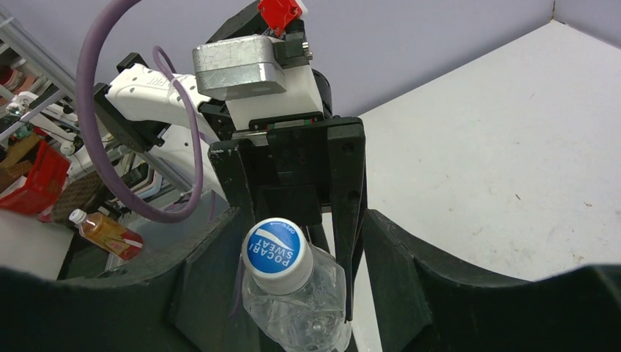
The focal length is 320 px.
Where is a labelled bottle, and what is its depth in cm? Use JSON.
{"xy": [294, 278], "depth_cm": 14.3}
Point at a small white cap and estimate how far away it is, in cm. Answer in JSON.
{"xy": [277, 253], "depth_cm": 14.2}
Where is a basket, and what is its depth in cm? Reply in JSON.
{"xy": [28, 201], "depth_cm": 211.4}
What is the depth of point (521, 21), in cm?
77.8
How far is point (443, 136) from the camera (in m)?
0.69
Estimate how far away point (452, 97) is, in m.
0.75
